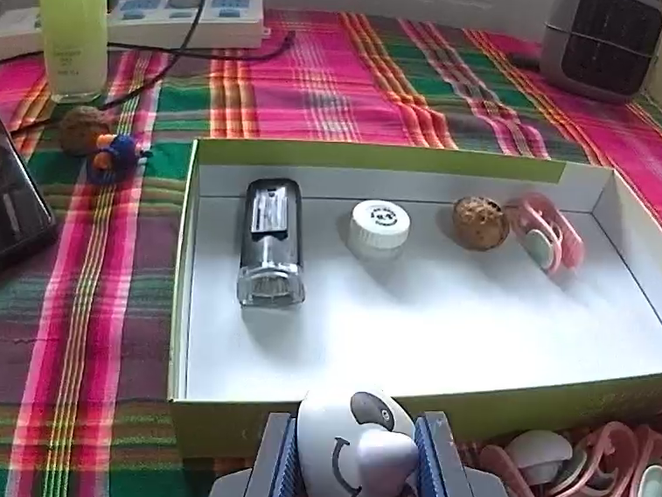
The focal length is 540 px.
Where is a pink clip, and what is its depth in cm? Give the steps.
Pixel: (547, 236)
Edges: (521, 198), (570, 268)
Apparent size = sqrt((570 - 521)^2 + (268 - 198)^2) = 85 px
Real size ≈ 4.6 cm
Distance = focal length * real size / apparent size = 540 * 4.6 / 85 = 29.2 cm
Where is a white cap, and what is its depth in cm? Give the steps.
Pixel: (377, 224)
Edges: (349, 226), (409, 232)
Apparent size = sqrt((409 - 349)^2 + (232 - 226)^2) = 60 px
Real size ≈ 2.7 cm
Distance = focal length * real size / apparent size = 540 * 2.7 / 60 = 24.3 cm
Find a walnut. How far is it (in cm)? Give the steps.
Pixel: (478, 220)
Edges: (453, 223), (508, 223)
Apparent size = 508 - 453 = 55 px
Real size ≈ 2.7 cm
Distance = focal length * real size / apparent size = 540 * 2.7 / 55 = 26.5 cm
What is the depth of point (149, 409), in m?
0.18
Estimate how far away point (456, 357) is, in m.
0.22
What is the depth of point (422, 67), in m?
0.44
